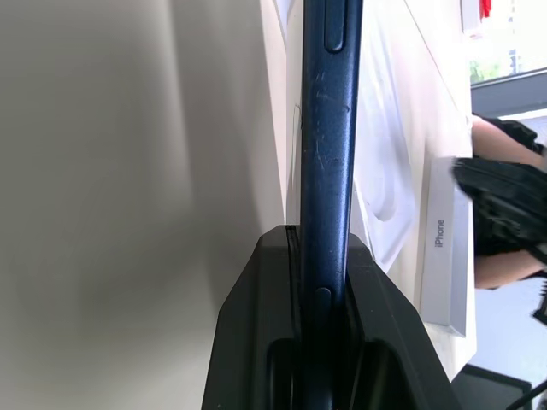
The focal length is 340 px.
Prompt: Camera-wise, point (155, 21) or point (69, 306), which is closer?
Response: Point (69, 306)

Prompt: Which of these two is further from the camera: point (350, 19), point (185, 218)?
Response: Point (185, 218)

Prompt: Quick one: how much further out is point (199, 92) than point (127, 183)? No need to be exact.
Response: About 1 inch

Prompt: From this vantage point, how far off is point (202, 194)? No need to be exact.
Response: About 5 inches

